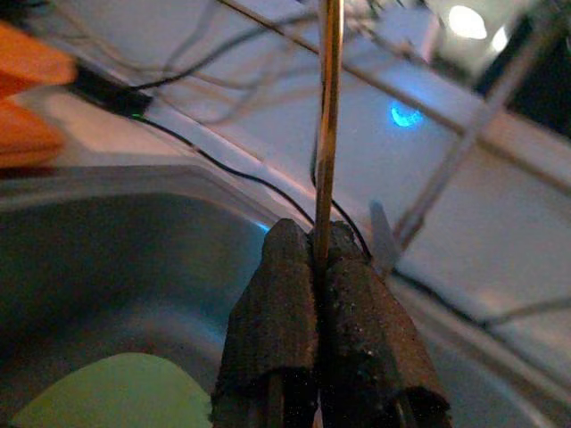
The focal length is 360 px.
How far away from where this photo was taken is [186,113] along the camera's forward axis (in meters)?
0.54

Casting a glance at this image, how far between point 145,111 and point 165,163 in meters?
0.15

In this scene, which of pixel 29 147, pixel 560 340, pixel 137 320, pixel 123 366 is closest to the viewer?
pixel 29 147

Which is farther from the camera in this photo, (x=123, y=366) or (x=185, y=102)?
(x=185, y=102)

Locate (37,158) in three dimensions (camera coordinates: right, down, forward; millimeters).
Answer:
(-175, -37, 247)

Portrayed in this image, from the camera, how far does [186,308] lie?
425 millimetres

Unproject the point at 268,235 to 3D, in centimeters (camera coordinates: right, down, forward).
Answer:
(-0.4, 0.6, 8.4)

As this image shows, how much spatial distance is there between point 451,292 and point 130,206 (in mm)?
407

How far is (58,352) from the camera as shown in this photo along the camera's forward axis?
31.0 cm

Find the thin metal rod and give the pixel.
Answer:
(326, 116)

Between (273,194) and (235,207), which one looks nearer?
(235,207)

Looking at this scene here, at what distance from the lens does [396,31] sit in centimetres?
41.2

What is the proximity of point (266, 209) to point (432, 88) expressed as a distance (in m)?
0.25

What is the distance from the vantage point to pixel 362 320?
0.06m

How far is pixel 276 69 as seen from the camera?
1.565ft

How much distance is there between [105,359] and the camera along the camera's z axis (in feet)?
1.09

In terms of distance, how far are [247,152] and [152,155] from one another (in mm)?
142

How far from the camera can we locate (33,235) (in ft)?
0.78
